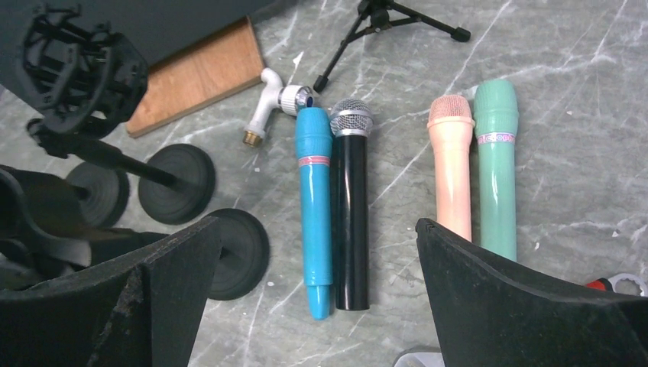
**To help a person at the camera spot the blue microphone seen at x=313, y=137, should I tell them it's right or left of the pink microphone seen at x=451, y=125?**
left

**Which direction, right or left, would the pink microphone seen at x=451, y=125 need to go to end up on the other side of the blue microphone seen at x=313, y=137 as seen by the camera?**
left

